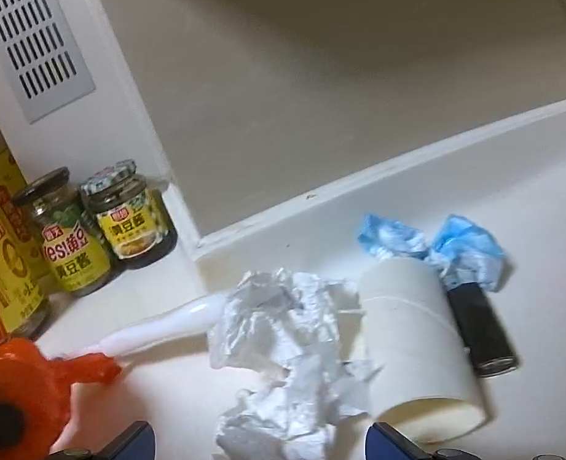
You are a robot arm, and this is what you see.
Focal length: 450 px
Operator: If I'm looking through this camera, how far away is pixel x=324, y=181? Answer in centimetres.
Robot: Approx. 31.8cm
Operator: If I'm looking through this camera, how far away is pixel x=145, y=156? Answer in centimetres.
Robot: Approx. 48.8cm
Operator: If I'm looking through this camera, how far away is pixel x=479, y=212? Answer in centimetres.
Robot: Approx. 34.2cm
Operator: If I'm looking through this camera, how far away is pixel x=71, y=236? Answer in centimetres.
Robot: Approx. 41.8cm
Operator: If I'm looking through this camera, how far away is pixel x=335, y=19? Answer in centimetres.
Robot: Approx. 28.5cm
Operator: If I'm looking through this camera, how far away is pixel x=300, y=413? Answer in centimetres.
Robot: Approx. 18.0cm
